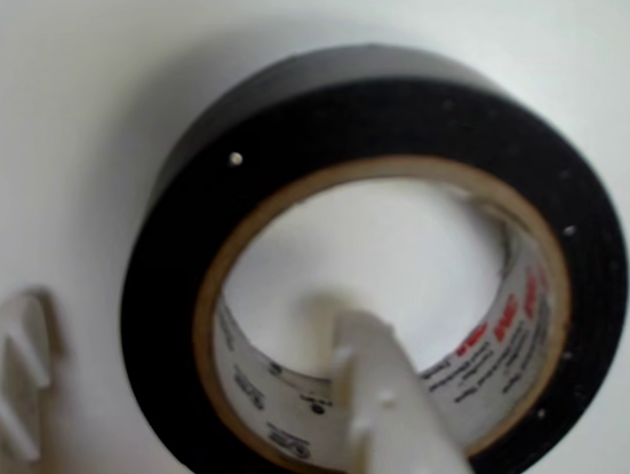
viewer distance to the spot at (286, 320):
97 millimetres
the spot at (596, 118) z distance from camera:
99 millimetres
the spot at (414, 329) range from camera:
105 millimetres
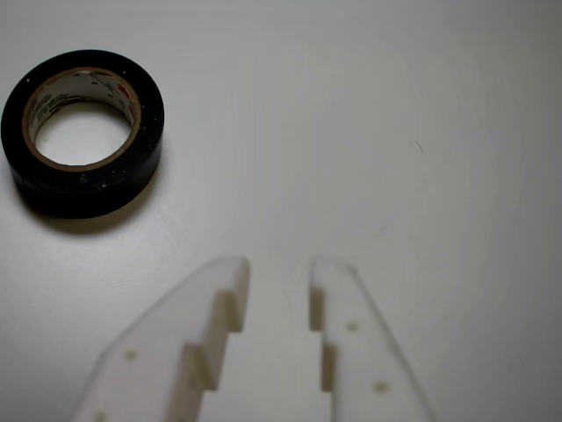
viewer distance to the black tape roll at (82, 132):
162 millimetres
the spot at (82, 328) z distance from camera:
136 millimetres
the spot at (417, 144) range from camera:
192 millimetres
